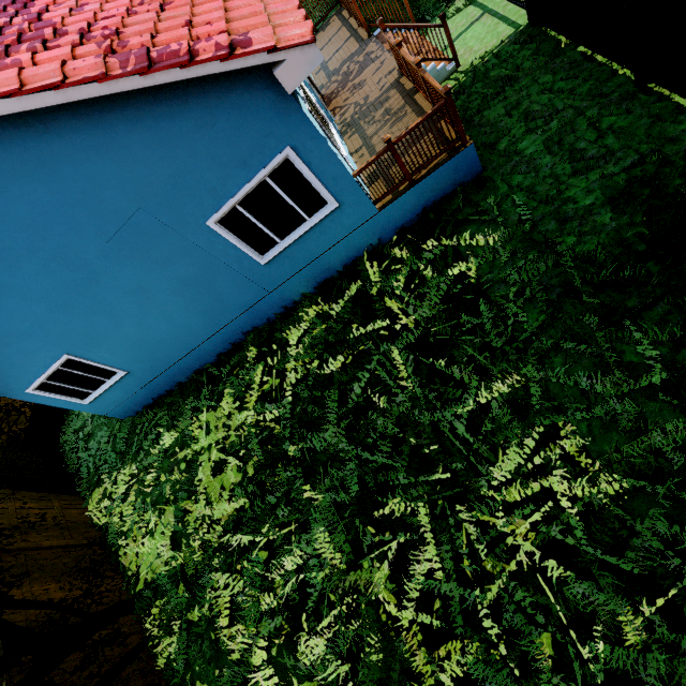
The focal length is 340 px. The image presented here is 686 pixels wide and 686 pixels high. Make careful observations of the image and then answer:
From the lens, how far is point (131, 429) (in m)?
10.8

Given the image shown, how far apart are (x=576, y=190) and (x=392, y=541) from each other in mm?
6318

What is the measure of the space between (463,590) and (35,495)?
11774mm

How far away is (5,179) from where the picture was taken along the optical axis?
4918 mm

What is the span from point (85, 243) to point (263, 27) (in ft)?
14.6

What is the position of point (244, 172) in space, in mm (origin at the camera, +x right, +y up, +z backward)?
(-1602, 2792, -5602)

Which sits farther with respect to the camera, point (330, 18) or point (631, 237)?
point (330, 18)

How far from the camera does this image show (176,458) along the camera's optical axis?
29.5 ft

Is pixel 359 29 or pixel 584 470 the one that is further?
pixel 359 29

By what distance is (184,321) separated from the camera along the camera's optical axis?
801 cm

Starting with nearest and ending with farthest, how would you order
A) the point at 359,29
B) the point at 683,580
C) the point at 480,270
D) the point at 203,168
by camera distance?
the point at 683,580
the point at 203,168
the point at 480,270
the point at 359,29

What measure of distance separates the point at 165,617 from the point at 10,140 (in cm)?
857

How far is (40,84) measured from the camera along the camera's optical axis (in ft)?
13.1

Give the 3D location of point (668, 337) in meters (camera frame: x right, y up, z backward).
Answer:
(3.94, 0.07, -4.16)

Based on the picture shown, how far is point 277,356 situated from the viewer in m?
8.38

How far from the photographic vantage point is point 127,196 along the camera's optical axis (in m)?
5.49

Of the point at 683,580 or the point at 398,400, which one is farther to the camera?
the point at 398,400

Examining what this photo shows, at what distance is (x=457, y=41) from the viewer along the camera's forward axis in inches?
342

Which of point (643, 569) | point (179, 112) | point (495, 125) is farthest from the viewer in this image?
point (495, 125)

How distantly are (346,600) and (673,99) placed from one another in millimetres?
8950

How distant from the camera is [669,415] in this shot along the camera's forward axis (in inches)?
155

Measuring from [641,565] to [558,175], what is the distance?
5.66 metres

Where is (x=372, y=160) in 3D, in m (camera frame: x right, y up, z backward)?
(0.52, 3.20, -6.00)
